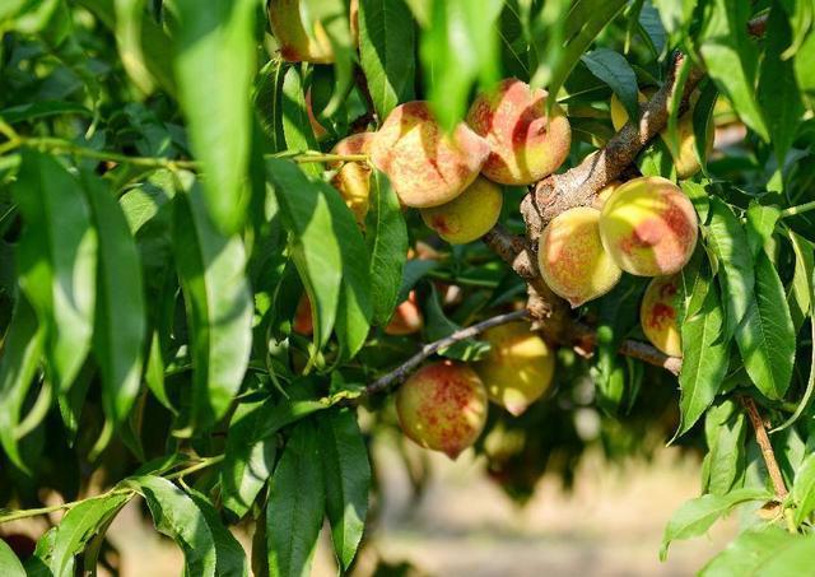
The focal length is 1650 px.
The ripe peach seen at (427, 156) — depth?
approx. 1.022 metres
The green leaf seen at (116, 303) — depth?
approx. 0.802 metres
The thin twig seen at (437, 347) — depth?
approx. 1.190 metres
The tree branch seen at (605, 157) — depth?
approx. 1.078 metres
